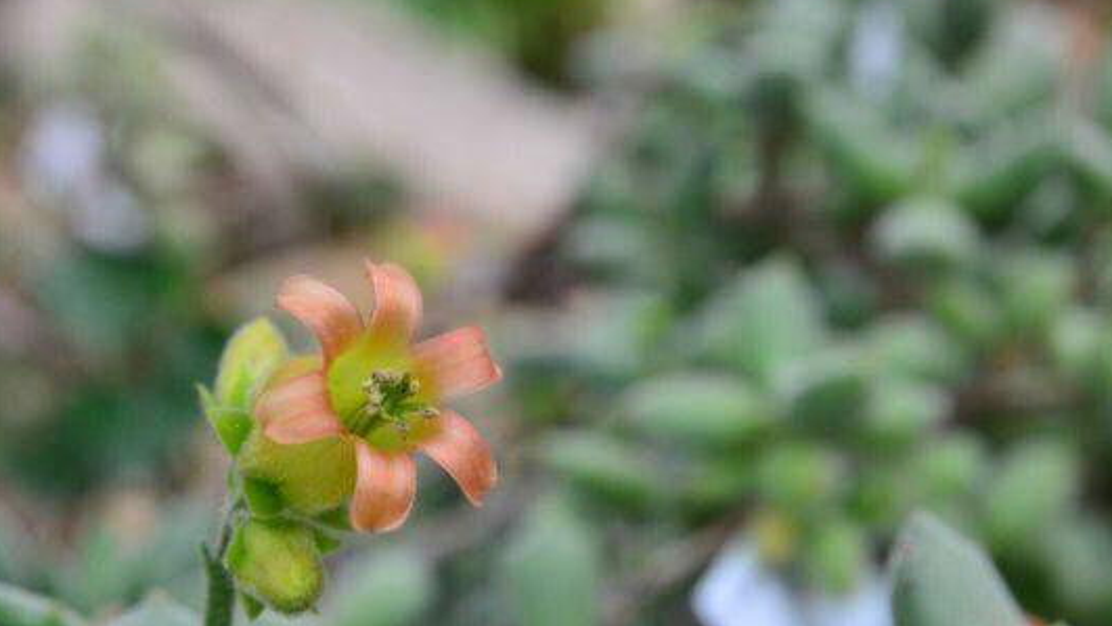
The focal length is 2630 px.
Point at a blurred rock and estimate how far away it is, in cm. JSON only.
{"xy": [308, 84], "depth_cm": 73.5}
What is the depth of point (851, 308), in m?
0.40
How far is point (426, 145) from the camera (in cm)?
72.1
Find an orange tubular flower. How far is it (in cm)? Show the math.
Position in the image: (382, 392)
Endpoints: (300, 275), (474, 503)
Size in the image = sqrt((474 - 300)^2 + (503 - 275)^2) = 287 px
Physical size ≈ 2.6 cm
Distance = focal length * physical size / size in the image = 2630 * 2.6 / 287 = 23.8 cm
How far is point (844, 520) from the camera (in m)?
0.35
